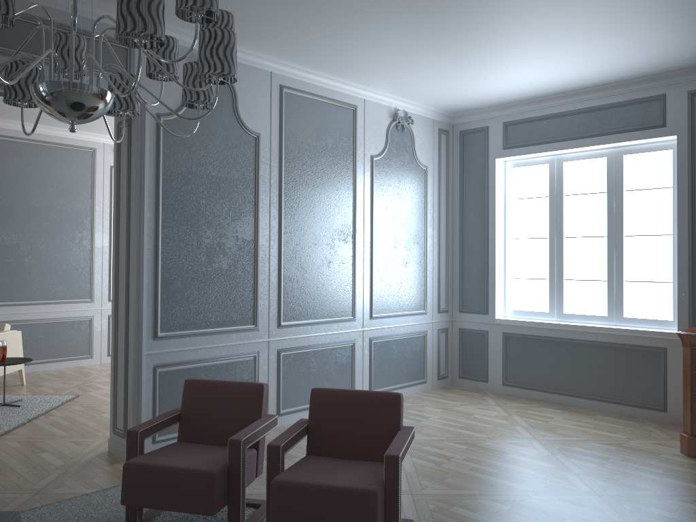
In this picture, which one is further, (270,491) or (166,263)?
(166,263)

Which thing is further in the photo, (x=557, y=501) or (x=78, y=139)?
(x=78, y=139)

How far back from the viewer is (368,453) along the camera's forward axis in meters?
2.79

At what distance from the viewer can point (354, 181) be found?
513cm

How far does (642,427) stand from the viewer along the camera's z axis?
4570 millimetres

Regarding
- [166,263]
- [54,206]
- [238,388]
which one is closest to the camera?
[238,388]

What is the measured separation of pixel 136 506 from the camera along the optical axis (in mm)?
2594

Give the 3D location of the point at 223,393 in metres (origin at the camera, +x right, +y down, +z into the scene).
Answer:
(-0.63, 0.73, 3.06)

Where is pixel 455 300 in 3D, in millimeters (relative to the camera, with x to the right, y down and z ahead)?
(1096, 504, 6128)

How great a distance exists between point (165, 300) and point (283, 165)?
54.4 inches

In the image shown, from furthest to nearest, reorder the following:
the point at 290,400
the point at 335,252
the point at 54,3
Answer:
the point at 335,252, the point at 290,400, the point at 54,3

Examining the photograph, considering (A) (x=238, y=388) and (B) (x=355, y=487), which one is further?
(A) (x=238, y=388)

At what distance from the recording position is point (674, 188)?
487cm

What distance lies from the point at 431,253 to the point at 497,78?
180cm

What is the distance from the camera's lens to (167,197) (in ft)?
12.8

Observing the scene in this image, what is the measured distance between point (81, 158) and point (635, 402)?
20.8ft

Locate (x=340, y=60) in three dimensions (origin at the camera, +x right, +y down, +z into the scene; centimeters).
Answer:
(-5, -142, 450)

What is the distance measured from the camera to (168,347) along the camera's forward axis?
3.88 metres

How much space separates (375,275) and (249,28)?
2362mm

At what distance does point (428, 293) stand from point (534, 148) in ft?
5.52

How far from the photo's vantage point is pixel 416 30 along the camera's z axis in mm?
3909

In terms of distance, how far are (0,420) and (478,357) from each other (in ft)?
13.7

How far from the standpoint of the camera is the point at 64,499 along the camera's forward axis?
313cm
